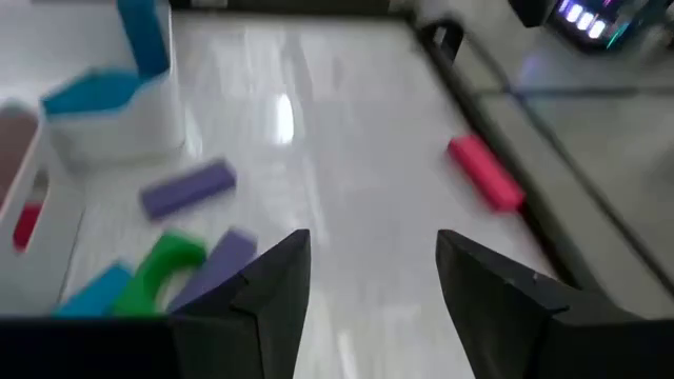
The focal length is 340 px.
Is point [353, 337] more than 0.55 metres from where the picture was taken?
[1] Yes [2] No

2

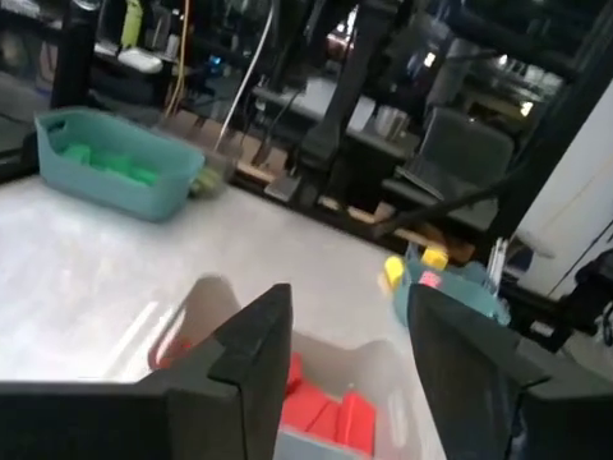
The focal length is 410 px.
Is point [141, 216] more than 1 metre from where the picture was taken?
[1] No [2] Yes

1

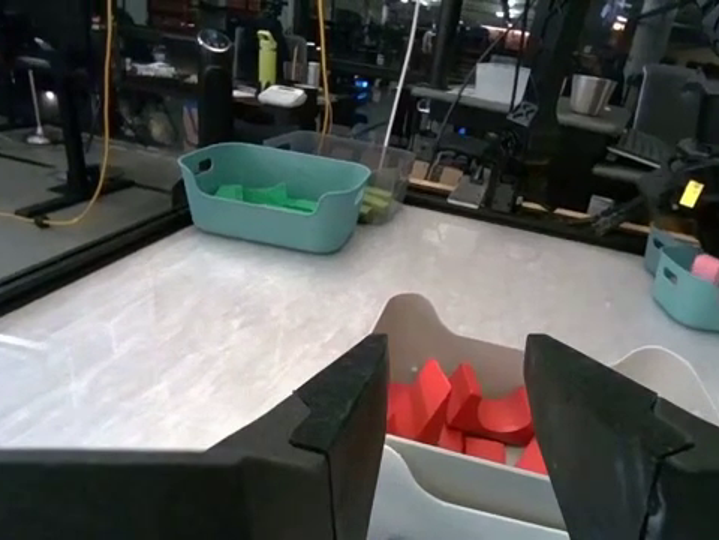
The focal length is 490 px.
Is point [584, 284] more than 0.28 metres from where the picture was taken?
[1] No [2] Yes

2

